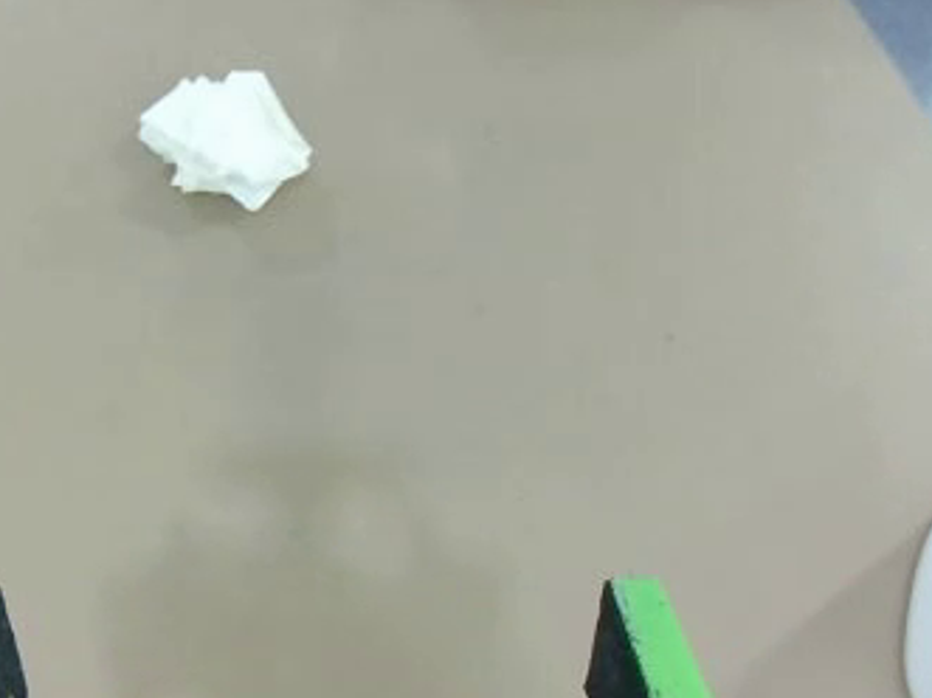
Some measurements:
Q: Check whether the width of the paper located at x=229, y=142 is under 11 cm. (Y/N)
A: Y
